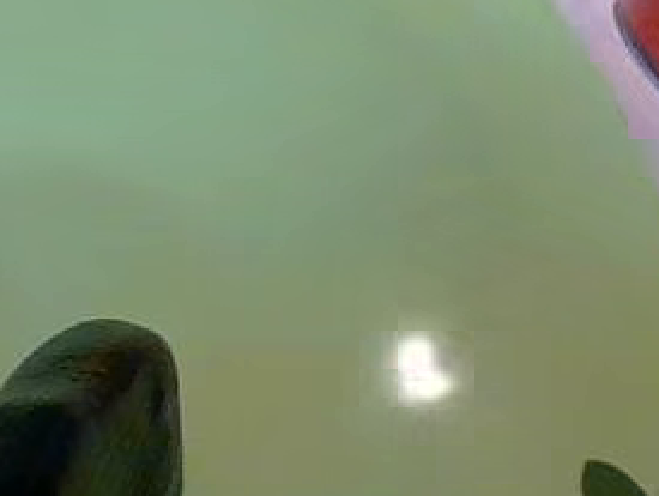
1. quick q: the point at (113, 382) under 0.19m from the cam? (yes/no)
Yes
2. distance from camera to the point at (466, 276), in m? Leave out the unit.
0.163
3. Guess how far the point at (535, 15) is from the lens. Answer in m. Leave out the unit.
0.213
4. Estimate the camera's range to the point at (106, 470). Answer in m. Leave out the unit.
0.077
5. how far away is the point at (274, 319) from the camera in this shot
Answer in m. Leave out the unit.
0.140
